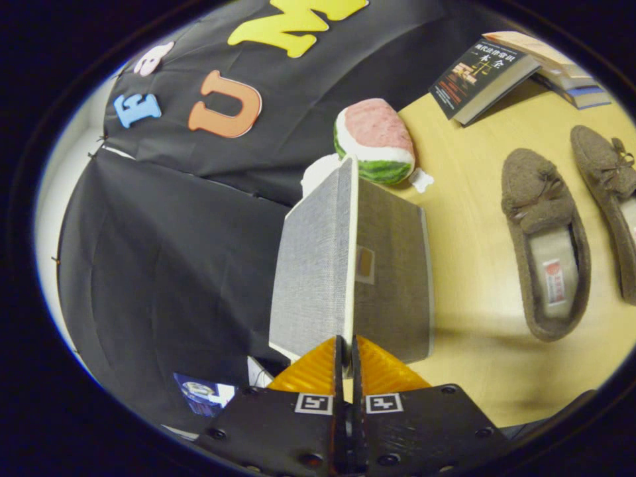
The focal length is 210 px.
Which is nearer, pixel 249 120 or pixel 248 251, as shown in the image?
pixel 249 120

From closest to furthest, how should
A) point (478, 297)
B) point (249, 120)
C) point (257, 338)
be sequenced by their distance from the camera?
point (478, 297) < point (249, 120) < point (257, 338)

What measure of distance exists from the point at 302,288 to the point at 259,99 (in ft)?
2.343

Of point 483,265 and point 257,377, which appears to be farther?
point 257,377

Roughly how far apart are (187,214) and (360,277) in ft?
3.274

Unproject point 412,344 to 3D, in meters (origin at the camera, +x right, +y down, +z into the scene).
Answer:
(0.109, 0.149, 0.209)

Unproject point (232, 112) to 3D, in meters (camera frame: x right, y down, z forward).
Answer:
(-0.342, -0.520, 0.601)

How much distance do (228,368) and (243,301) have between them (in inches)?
20.85

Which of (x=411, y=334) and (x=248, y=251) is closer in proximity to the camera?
(x=411, y=334)

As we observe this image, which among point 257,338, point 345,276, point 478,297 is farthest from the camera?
point 257,338

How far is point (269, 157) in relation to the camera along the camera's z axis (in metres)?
0.819

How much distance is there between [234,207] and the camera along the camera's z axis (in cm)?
98.7

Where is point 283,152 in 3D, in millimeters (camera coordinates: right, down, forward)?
(-153, -393, 792)

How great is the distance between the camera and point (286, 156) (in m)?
0.807

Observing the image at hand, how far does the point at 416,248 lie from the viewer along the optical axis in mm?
271

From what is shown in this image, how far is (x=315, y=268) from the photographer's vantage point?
0.679 ft

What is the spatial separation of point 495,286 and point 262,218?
1007 millimetres

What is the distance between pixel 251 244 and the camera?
1025mm

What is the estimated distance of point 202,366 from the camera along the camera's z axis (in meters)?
0.860

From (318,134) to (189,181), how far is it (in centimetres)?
68.2

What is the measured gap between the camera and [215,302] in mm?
951

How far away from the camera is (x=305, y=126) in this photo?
26.18 inches

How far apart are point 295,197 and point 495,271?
968mm
